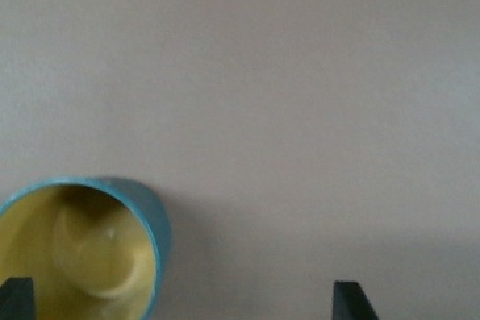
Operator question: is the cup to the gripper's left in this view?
yes
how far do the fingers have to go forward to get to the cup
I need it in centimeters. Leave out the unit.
15.1
